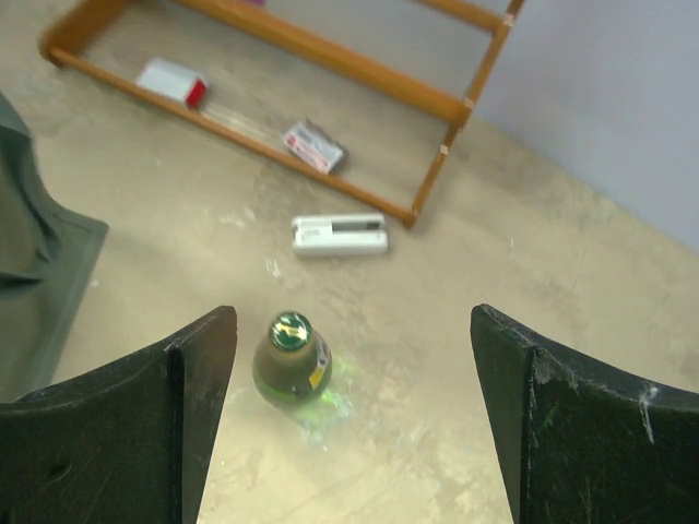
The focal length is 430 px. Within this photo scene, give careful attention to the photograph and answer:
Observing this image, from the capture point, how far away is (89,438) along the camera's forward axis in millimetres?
67

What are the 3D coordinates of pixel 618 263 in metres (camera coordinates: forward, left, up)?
(0.530, -0.327, 0.005)

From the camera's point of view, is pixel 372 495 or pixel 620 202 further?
pixel 620 202

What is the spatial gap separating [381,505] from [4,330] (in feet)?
1.182

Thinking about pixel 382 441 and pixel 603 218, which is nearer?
pixel 382 441

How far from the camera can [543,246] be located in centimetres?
52.5

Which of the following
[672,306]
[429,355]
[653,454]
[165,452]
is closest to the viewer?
[653,454]

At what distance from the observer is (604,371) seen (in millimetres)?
87

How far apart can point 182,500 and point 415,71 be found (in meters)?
0.539

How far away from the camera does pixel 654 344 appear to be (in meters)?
0.494

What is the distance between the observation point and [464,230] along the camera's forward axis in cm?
51.8

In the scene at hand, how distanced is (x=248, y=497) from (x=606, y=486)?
0.384 metres

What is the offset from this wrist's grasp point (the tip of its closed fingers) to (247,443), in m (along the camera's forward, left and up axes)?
(0.251, 0.102, -0.150)

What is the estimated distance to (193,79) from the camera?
0.523 m

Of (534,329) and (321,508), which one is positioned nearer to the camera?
(321,508)

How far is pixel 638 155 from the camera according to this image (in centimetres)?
50.3

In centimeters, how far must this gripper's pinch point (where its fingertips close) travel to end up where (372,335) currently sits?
31.2

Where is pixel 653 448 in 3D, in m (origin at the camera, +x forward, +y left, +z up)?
(0.058, -0.041, -0.025)

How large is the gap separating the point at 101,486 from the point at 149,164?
0.497 meters

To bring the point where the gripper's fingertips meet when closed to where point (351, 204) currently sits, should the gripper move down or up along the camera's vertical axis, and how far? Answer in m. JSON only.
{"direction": "up", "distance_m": 0.090}

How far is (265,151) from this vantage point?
1.647ft

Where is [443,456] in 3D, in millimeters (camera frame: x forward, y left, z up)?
(418, -85, -186)

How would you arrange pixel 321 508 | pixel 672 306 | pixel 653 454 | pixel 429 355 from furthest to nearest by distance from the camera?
1. pixel 672 306
2. pixel 429 355
3. pixel 321 508
4. pixel 653 454

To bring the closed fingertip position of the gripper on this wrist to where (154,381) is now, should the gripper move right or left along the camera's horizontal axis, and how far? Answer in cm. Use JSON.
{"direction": "left", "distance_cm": 4.1}

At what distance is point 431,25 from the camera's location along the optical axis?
47.7 cm

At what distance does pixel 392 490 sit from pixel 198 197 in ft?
1.223

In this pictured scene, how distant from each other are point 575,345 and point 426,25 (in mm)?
398
